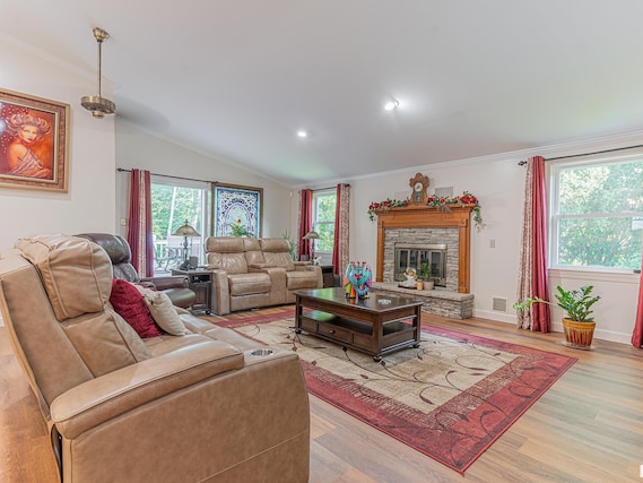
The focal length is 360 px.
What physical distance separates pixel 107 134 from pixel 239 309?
2.95 meters

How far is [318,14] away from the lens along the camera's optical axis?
2.94 metres

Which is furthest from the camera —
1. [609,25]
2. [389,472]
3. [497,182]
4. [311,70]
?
[497,182]

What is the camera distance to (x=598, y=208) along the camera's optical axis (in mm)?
4131

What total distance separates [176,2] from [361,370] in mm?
3465

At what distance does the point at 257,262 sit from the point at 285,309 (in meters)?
0.97

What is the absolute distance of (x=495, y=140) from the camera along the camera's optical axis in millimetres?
4488

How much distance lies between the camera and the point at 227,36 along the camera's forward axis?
341 cm

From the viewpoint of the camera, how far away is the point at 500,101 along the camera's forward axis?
144 inches

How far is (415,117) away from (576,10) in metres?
1.93

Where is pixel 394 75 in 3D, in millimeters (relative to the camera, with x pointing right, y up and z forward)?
(726, 1635, 3501)

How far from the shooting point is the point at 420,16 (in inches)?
108

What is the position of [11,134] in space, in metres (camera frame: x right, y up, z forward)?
(-3.55, 1.23, 4.22)

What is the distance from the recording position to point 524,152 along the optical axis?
459cm

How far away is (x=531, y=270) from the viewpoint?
438cm

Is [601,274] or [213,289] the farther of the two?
[213,289]

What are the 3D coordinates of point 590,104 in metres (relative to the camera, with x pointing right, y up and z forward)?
(2.64, 1.34, 3.44)

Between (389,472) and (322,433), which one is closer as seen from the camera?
(389,472)

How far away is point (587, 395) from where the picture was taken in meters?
2.53

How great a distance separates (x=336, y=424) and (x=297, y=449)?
710 millimetres

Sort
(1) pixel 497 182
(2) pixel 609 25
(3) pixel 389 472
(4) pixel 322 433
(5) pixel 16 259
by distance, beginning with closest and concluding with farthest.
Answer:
(5) pixel 16 259, (3) pixel 389 472, (4) pixel 322 433, (2) pixel 609 25, (1) pixel 497 182

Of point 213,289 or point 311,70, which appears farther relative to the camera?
point 213,289

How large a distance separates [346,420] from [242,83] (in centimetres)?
369
